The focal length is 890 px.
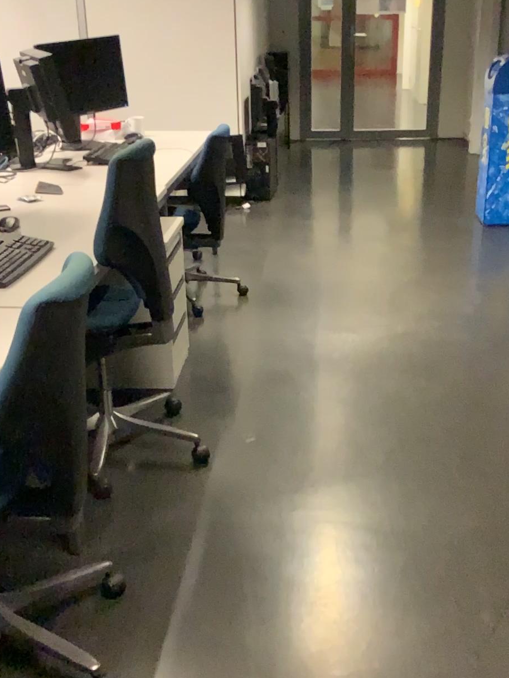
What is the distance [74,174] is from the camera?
387cm

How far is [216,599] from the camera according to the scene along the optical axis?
7.62ft

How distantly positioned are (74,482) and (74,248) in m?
1.13

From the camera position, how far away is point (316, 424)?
3244 millimetres

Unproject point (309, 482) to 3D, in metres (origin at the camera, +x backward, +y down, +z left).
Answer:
(-2.86, 0.47, -0.18)

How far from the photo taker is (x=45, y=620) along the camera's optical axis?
2247 mm

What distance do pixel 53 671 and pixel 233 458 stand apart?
1143 millimetres

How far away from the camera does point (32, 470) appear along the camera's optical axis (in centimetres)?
190

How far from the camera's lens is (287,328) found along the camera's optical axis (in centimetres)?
419

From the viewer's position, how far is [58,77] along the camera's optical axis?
4.24 m

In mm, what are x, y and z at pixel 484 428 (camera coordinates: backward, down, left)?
(-3184, 326, -835)

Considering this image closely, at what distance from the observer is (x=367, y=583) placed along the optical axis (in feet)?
7.74

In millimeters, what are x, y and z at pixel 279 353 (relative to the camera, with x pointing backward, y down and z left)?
(-3903, 65, -111)

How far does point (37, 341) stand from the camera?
5.74 feet

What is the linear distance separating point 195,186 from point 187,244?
1.00ft
